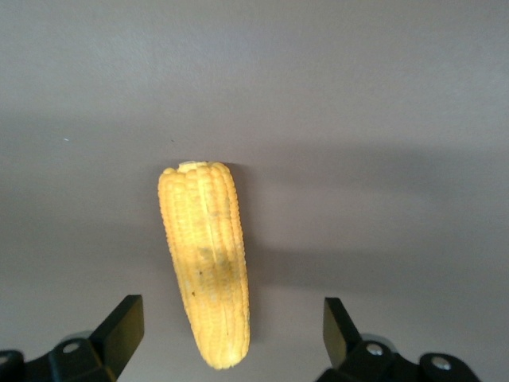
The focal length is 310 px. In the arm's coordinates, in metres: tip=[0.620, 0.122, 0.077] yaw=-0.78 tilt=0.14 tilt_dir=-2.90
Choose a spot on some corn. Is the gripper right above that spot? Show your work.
Corn: at (199, 202)
Spot straight below the gripper: (245, 260)
Offset right in the picture ~ -0.027 m
Offset up in the picture ~ 0.047 m
Picture right, in the arm's axes = (cos(yaw), sin(yaw)) = (cos(-0.78), sin(-0.78)) = (0.711, -0.703)
Picture up, in the arm's axes = (-sin(yaw), cos(yaw)) = (0.703, 0.711)
Move = offset right * picture right + offset up * picture up = -0.027 * (0.711, -0.703) + 0.047 * (0.703, 0.711) = (0.014, 0.052) m
Goal = tip + move = (0.620, 0.122) + (0.014, 0.052) = (0.634, 0.174) m
Distance to move = sqrt(0.014**2 + 0.052**2) = 0.054 m
Lined up (within 0.02 m)? 0.054 >= 0.02, so no
